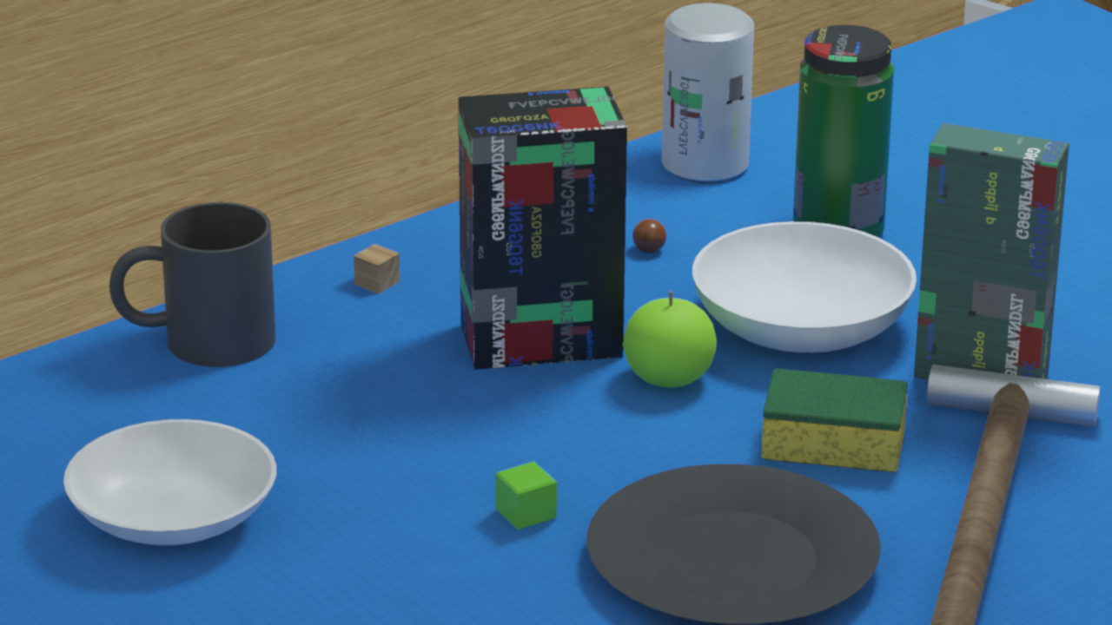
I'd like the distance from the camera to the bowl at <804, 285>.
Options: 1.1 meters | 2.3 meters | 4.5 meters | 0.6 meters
2.3 meters
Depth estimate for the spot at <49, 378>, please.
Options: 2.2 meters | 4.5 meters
2.2 meters
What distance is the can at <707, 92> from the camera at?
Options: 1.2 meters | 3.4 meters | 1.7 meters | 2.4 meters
2.4 meters
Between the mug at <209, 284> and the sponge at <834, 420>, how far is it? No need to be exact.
0.4 meters.
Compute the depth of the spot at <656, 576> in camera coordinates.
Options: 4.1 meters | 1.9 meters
1.9 meters
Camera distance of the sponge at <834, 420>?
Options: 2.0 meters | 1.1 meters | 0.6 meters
2.0 meters
